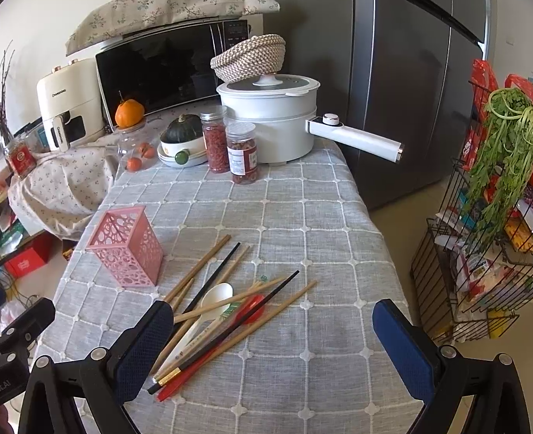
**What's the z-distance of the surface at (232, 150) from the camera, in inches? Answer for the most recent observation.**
approx. 17.5 in

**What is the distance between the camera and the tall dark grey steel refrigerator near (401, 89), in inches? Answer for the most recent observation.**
approx. 20.5 in

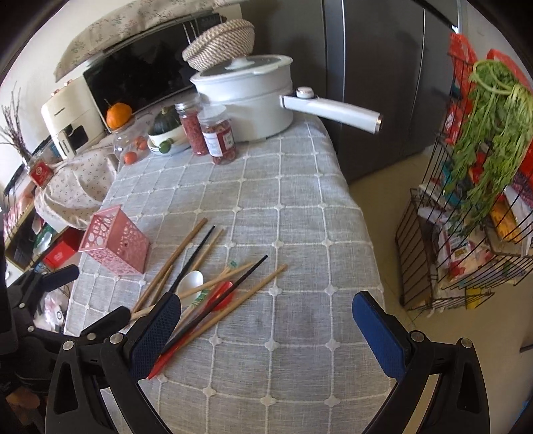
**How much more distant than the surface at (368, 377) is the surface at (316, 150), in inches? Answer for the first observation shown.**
approx. 14.7 in

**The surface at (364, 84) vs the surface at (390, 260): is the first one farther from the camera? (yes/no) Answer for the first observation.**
yes

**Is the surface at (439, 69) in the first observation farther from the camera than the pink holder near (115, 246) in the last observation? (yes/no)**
yes

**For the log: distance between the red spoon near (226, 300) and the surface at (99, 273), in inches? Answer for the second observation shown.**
approx. 11.4 in

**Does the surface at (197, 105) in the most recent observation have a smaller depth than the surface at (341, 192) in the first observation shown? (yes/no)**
yes

